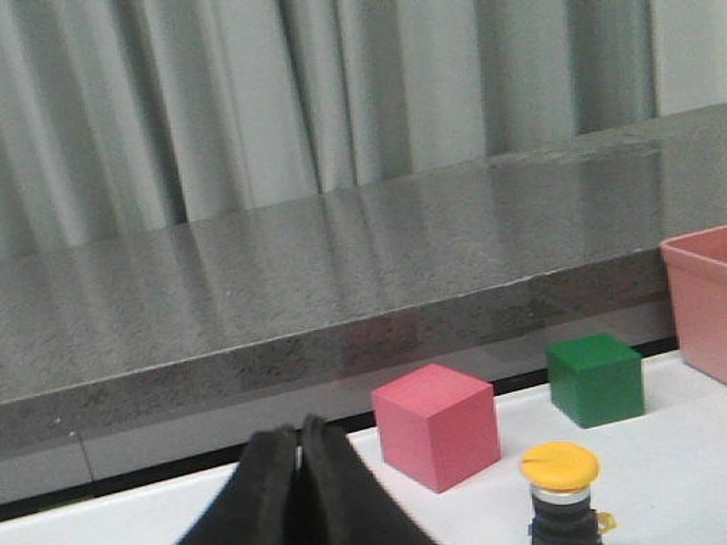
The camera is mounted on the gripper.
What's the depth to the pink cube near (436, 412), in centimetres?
46 cm from the camera.
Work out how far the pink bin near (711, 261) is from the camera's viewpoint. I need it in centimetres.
About 50 cm.
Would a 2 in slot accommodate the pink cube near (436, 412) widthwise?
No.
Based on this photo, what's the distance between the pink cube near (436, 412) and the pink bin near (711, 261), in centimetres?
It's about 23 cm.
